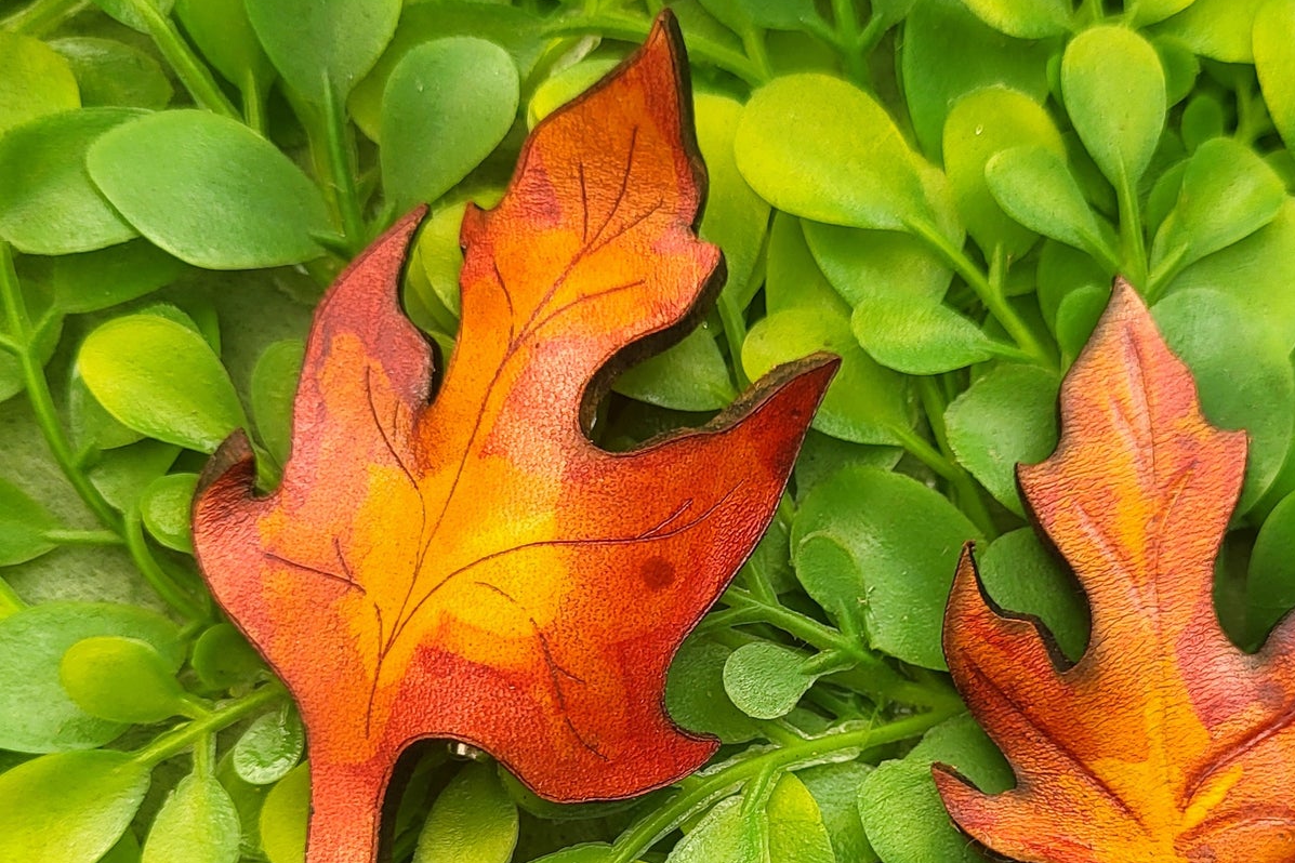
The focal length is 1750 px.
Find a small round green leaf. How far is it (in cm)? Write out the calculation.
Pixel: (211, 190)
Edges: (91, 146), (321, 231)
Span in the image = √((321 - 91)² + (231 - 146)²) = 245 px
Actual span ≈ 1.8 cm
Distance = focal length · actual span / span in the image = 1750 · 1.8 / 245 = 12.9 cm
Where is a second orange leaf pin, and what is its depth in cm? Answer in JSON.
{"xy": [1162, 687], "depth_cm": 12.1}
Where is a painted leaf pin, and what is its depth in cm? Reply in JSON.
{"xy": [503, 490], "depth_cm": 12.5}
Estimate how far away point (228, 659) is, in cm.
13.1
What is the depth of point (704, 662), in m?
0.13
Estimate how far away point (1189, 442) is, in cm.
12.2
